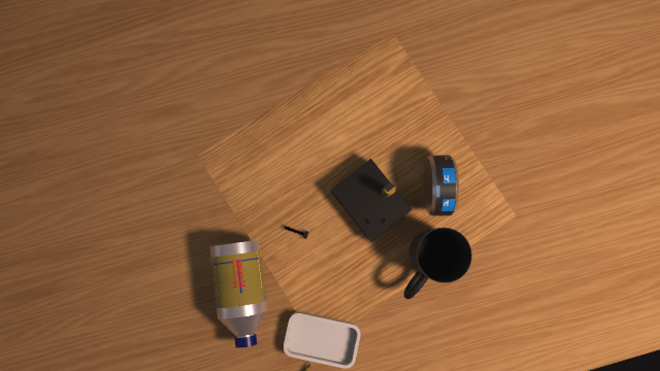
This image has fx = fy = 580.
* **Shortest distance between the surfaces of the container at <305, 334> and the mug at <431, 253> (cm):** 8
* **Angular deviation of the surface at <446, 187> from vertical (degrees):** 82
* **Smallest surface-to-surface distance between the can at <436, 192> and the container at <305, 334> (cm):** 19
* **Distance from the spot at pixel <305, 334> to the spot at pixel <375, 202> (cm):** 22
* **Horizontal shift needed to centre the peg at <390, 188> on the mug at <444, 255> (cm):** 11
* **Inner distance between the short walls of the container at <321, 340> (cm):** 9
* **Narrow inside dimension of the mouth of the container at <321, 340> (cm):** 5
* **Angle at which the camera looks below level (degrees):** 85
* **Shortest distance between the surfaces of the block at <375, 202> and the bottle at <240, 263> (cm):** 12
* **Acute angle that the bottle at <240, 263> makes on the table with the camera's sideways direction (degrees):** 82
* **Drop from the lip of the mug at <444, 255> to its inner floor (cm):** 9
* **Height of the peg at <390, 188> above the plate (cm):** 5
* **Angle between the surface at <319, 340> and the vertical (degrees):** 90
